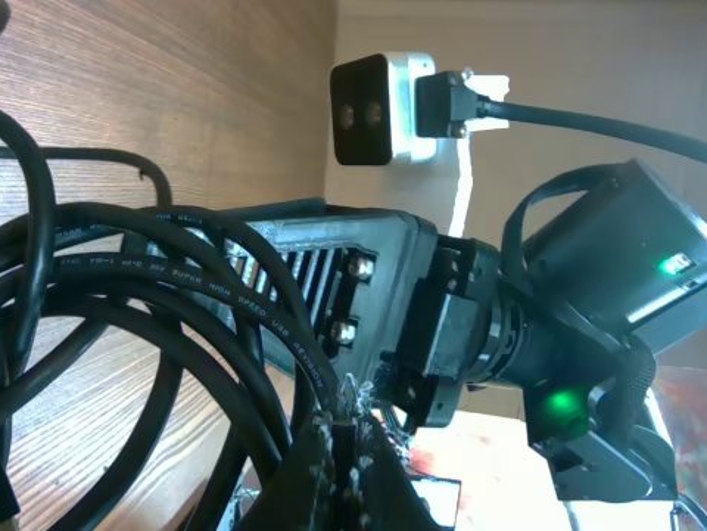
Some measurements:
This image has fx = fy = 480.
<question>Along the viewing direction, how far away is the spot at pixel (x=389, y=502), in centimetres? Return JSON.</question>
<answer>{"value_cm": 6.1}</answer>
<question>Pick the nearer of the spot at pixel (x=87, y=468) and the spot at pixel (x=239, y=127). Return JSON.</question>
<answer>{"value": "spot at pixel (x=87, y=468)"}</answer>
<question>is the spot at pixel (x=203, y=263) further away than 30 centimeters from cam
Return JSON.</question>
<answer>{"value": false}</answer>
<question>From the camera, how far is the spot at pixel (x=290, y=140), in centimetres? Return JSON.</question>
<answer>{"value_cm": 72.7}</answer>
